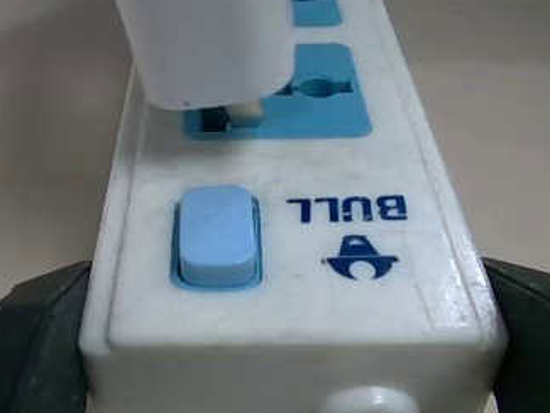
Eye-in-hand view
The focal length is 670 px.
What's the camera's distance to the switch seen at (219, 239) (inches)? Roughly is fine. 4 in
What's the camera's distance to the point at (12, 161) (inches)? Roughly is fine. 6 in
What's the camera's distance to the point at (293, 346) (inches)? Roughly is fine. 3 in
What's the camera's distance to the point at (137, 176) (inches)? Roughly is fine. 4 in
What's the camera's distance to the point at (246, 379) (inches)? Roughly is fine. 4 in
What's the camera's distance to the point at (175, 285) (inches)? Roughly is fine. 4 in
